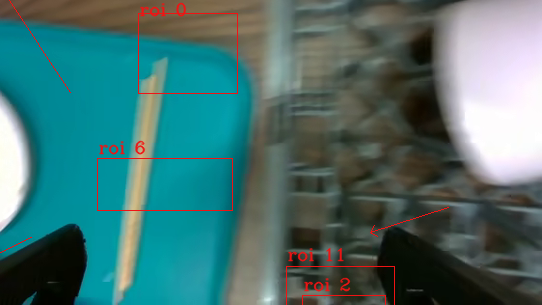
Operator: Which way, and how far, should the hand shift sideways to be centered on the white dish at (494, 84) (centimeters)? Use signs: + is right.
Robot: 12.7
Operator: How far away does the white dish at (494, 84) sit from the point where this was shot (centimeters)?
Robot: 15.0
